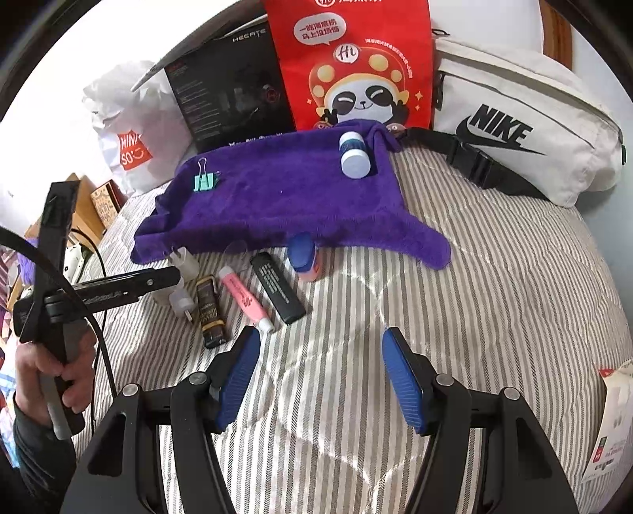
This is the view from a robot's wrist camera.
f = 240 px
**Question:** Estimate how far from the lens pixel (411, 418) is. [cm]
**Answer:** about 7.0 centimeters

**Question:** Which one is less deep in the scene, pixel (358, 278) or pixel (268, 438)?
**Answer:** pixel (268, 438)

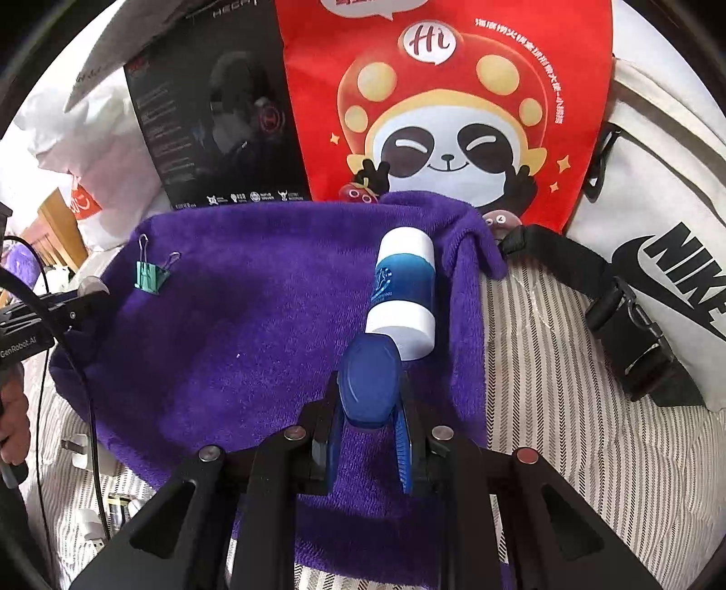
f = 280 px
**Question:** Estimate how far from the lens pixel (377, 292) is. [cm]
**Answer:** about 14.5 centimeters

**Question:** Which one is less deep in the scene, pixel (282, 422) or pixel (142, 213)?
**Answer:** pixel (282, 422)

